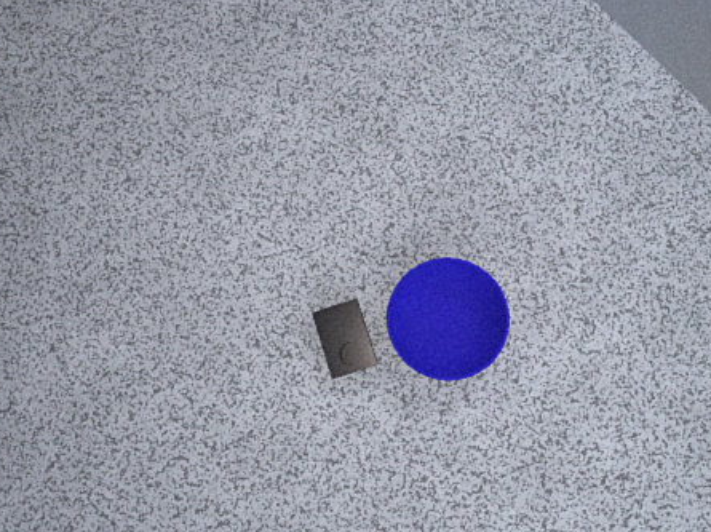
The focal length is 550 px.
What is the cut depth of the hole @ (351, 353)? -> 0.011 m
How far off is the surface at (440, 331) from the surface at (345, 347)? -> 0.089 m
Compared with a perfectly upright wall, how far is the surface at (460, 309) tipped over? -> 90 deg
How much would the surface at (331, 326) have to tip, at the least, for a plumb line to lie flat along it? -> 90 deg
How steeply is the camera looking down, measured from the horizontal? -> 79 deg
